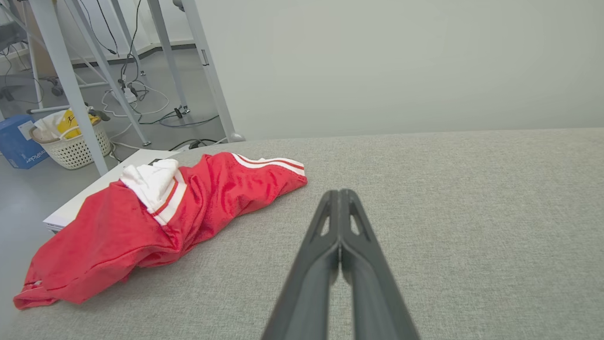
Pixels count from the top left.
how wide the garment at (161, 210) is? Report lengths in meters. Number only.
0.095
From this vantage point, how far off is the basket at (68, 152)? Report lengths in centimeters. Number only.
115.5
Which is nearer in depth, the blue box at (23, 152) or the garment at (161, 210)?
garment
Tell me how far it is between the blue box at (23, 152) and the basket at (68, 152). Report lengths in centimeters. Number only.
27.1
